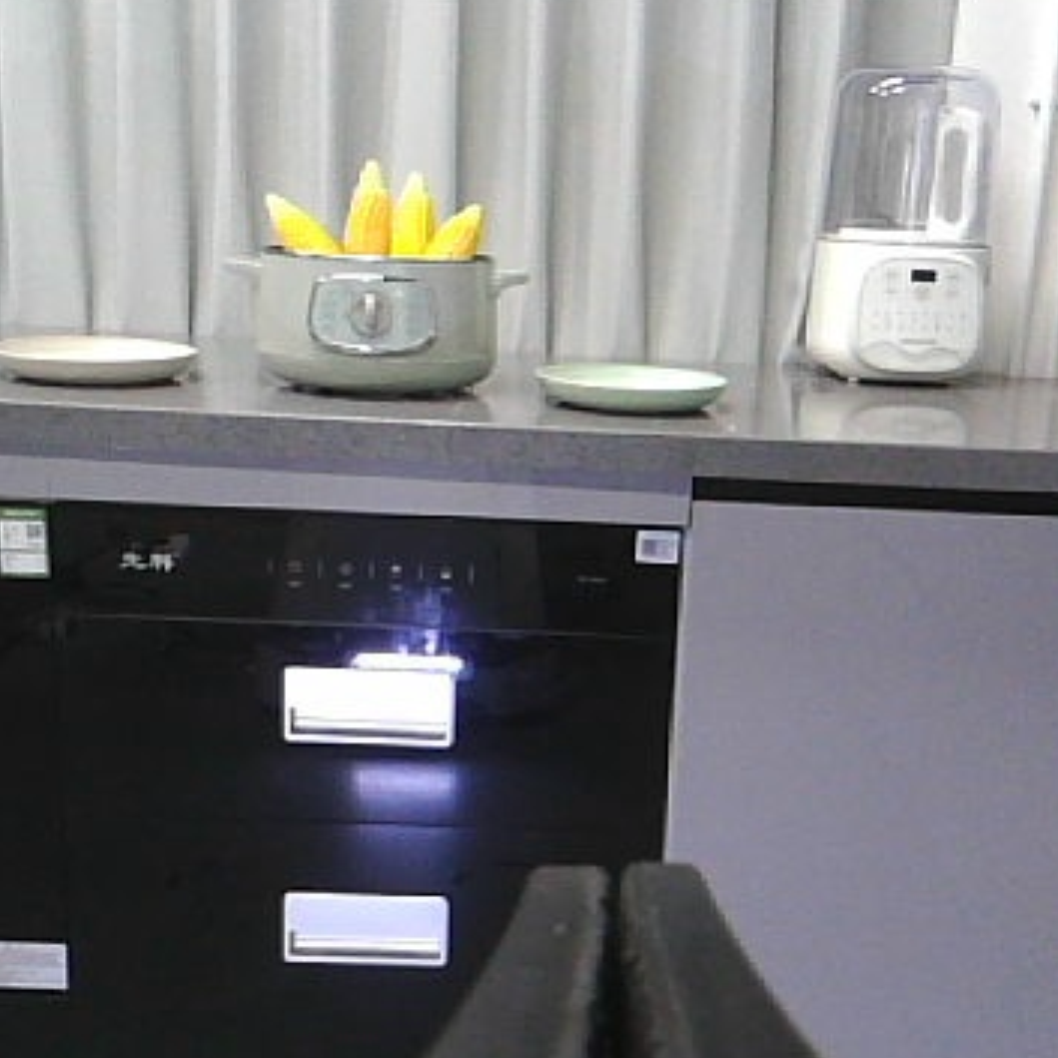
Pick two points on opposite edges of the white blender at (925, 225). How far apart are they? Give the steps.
Physical size ≈ 21.5 cm
Edges: (823, 222), (988, 228)
Size in pixels = √((988 − 823)² + (228 − 222)²) = 165 px
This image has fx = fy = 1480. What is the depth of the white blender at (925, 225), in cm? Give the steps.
Depth = focal length × physical size ÷ size in pixels = 1480 × 21.5 ÷ 165 = 192.8 cm
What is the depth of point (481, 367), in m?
1.517
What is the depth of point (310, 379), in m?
1.465
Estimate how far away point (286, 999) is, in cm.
152.7
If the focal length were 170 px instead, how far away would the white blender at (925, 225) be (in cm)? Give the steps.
Depth = focal length × physical size ÷ size in pixels = 170 × 21.5 ÷ 165 = 22.2 cm
